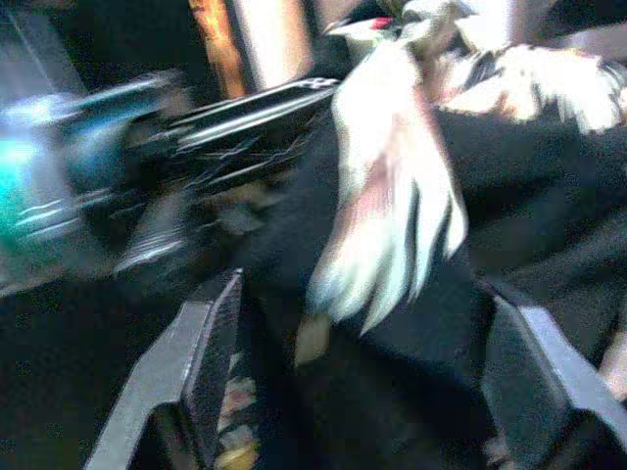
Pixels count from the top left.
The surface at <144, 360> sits 7 centimetres from the camera.
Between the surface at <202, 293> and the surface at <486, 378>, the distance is 7 centimetres.
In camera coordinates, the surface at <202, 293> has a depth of 9 centimetres.
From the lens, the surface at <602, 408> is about 7 centimetres away.
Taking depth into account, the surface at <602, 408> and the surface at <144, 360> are 8 centimetres apart.
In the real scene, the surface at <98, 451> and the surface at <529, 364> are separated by 8 centimetres, point to point.
